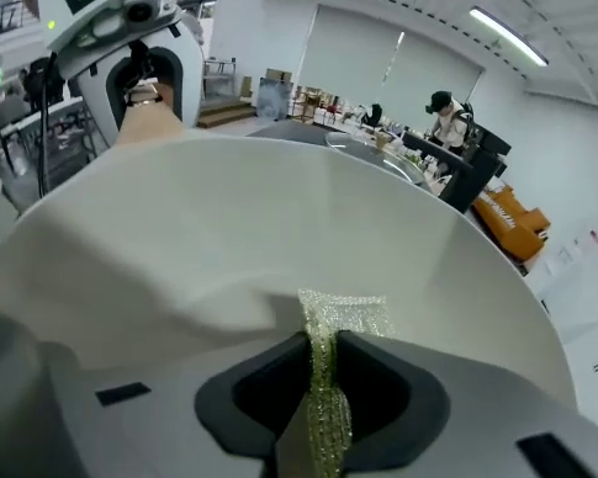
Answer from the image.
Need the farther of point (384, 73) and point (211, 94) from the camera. Point (211, 94)
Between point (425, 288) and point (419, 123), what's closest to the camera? Point (425, 288)
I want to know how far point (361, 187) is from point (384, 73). 4.62 m
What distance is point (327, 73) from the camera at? 3.21 m
